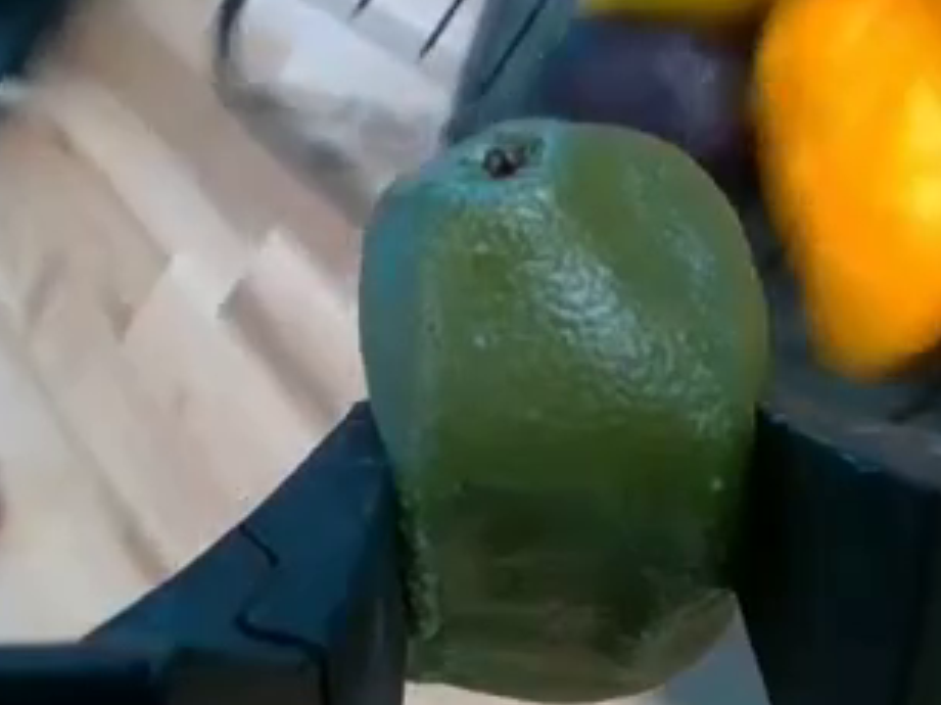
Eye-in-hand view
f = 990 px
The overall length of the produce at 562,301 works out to 2.3 in.
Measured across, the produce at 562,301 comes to 1.3 in.
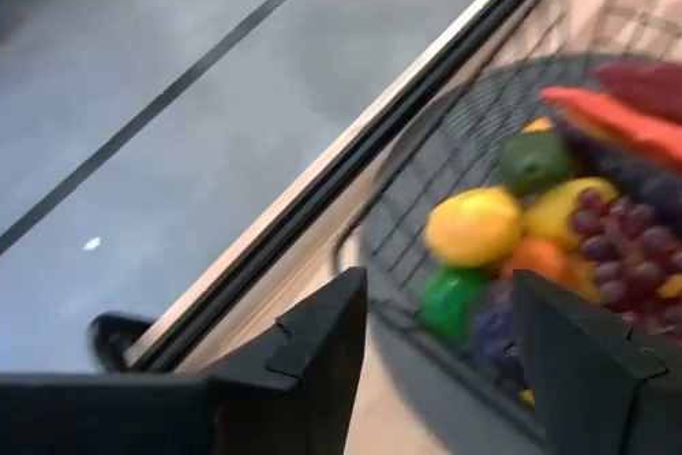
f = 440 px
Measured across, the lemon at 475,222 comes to 2.5 in.
